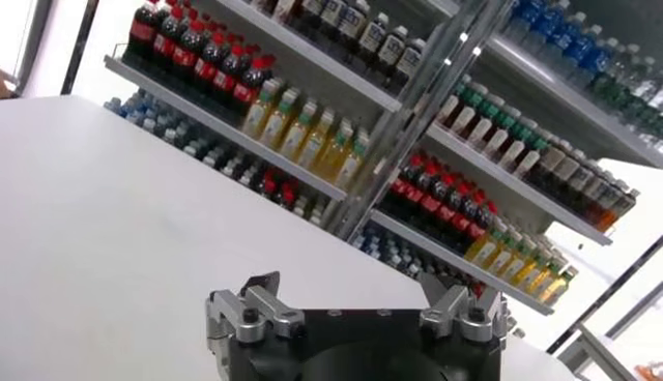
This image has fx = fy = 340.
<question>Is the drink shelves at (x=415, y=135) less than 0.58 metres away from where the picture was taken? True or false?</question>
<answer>false</answer>
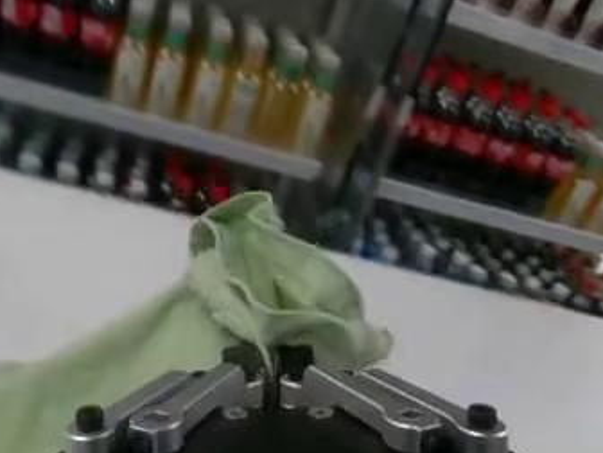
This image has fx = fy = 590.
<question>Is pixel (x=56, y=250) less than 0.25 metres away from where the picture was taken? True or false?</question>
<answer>false</answer>
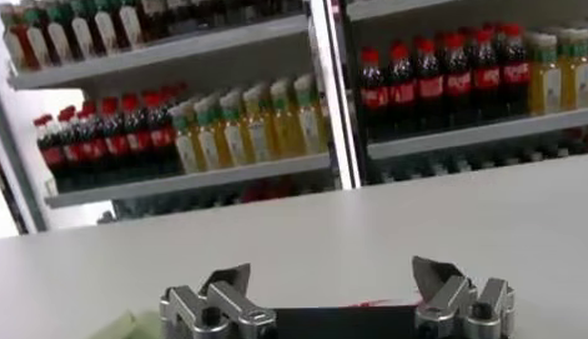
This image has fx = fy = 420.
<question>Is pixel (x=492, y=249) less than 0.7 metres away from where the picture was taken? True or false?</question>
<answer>true</answer>
